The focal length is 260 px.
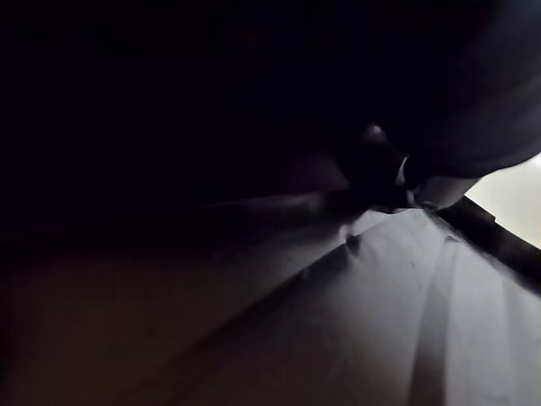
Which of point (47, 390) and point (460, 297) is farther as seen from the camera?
point (460, 297)

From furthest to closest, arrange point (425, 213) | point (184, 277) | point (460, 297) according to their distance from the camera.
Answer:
1. point (425, 213)
2. point (460, 297)
3. point (184, 277)

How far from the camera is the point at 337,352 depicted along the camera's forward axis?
82 mm

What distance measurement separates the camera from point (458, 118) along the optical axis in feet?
0.241

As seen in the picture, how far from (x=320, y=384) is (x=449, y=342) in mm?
62

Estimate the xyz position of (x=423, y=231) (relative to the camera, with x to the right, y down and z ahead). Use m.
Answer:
(0.084, 0.007, 0.150)

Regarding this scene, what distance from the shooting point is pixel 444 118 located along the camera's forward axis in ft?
0.244

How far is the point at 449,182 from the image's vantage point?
0.101 m

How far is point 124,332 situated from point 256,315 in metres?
0.034

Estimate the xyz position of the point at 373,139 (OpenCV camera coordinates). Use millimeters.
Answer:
(36, -29, 99)

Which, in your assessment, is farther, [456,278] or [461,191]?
[456,278]

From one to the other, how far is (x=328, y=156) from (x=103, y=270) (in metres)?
0.081

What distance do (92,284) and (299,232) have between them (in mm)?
67

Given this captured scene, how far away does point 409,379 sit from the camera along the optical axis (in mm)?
85

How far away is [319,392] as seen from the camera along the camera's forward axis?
71 millimetres

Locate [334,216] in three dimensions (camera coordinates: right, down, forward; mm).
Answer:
(25, -1, 116)

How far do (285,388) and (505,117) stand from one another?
0.092 meters

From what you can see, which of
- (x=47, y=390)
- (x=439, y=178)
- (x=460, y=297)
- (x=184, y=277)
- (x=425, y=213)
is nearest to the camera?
(x=47, y=390)

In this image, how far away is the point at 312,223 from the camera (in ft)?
0.355

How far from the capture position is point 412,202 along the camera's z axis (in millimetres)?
117

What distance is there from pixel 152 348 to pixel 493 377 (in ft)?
0.433

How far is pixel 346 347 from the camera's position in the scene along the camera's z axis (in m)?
0.084

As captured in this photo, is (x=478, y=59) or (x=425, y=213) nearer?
(x=478, y=59)
